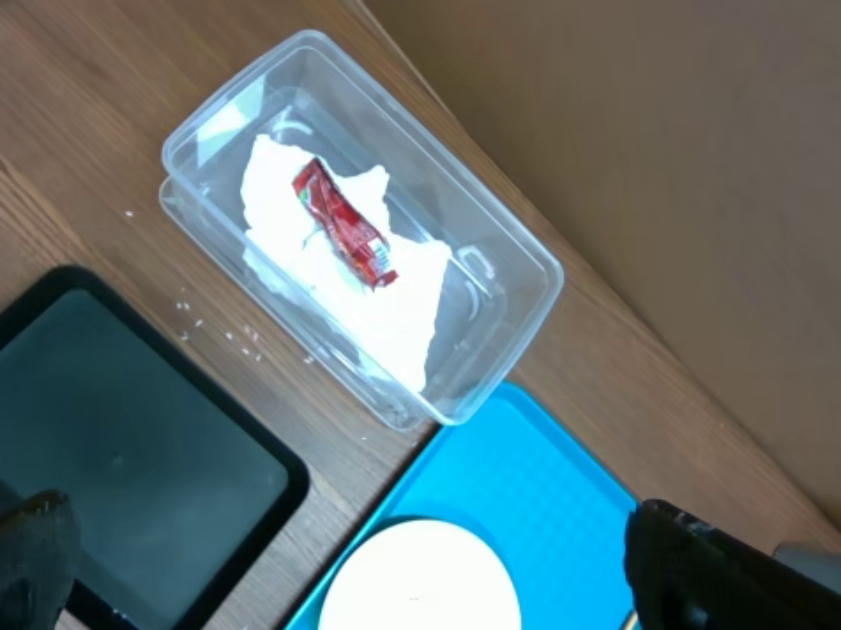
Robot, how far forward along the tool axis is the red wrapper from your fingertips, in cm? ~44 cm.
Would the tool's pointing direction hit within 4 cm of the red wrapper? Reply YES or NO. NO.
